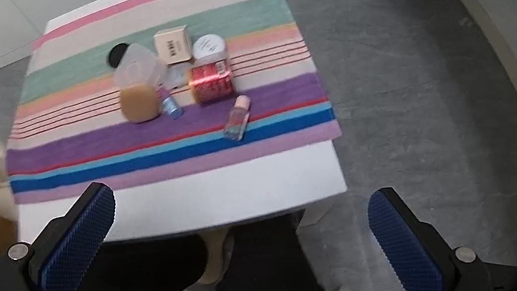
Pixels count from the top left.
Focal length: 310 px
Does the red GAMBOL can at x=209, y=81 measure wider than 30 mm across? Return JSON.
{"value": true}

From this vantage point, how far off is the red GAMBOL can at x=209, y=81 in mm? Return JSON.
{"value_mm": 429}

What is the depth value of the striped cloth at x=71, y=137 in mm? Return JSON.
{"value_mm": 479}

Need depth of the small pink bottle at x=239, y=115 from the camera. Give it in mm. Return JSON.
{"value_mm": 435}

